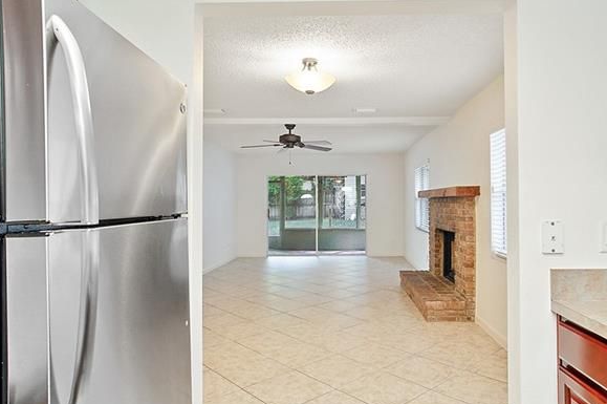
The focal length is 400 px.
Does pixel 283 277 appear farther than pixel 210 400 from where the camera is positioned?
Yes

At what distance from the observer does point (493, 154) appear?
364cm

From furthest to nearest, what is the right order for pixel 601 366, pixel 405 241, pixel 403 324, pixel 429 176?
1. pixel 405 241
2. pixel 429 176
3. pixel 403 324
4. pixel 601 366

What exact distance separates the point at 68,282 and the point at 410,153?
823cm

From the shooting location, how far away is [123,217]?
1.11 metres

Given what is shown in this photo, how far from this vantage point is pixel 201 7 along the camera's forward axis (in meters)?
1.74

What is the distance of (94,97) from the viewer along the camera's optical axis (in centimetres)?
98

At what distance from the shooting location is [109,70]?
1.06m

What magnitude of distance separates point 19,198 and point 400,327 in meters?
3.80

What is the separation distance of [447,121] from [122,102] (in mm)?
4805

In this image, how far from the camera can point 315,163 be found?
9.57 meters

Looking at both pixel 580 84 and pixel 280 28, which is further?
pixel 280 28

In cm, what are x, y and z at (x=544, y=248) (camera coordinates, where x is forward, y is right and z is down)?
(148, 95, 18)

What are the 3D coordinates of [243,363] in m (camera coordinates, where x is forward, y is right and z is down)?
(3.26, -0.49, 1.34)

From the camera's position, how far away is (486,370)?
9.43ft

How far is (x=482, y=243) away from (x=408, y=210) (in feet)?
16.3

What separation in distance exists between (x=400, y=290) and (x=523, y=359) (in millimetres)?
4452

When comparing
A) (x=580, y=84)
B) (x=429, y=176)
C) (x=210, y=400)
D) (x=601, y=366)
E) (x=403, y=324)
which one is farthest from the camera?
(x=429, y=176)

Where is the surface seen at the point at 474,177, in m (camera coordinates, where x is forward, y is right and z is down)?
(4.18, 1.86, -0.26)

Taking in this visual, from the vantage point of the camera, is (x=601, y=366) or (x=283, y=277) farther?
(x=283, y=277)

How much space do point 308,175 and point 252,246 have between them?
2.21m

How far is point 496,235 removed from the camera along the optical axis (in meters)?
3.61

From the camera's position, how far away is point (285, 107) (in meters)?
4.86
